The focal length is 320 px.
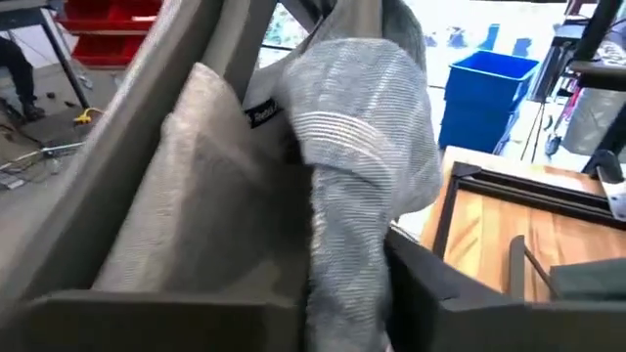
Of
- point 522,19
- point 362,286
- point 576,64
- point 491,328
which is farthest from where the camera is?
point 522,19

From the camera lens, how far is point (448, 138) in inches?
87.04

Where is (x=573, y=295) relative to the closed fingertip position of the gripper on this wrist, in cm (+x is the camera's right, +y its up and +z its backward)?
(36.7, -15.1, -34.8)

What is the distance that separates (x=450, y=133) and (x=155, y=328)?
7.798 ft

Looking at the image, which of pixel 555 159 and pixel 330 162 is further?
pixel 555 159

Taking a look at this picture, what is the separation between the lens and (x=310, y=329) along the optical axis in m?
0.08

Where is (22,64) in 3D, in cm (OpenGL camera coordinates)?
(-236.3, 92.7, -252.3)

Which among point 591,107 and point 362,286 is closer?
point 362,286

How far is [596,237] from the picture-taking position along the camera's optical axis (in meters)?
0.58

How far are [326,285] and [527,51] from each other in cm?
341.0

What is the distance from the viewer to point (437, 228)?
596 mm

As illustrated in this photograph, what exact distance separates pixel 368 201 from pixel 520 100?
240.8cm

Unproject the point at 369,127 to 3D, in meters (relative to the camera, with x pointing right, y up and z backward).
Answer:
(0.014, 0.014, -0.085)

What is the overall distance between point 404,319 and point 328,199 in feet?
0.11

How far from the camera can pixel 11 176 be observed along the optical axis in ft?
7.07

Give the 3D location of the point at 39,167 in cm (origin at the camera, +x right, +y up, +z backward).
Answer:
(-198.0, 8.3, -224.3)

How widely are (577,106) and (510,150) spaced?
18.85 inches

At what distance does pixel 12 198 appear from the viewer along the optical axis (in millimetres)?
1981

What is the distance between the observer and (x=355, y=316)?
79mm

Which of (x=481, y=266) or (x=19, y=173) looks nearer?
(x=481, y=266)

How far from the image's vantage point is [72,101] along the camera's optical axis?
9.136 feet

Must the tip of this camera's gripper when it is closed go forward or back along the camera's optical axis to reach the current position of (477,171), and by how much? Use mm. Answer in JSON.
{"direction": "forward", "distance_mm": 607}

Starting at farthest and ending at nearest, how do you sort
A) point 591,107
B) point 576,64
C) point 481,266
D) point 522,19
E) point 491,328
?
1. point 522,19
2. point 591,107
3. point 576,64
4. point 481,266
5. point 491,328

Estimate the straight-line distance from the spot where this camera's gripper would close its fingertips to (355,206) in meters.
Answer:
0.03

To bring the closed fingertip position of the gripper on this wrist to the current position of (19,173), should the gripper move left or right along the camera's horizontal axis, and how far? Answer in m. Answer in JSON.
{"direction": "left", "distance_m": 2.086}

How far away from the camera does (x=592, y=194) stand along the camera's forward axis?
65.7 cm
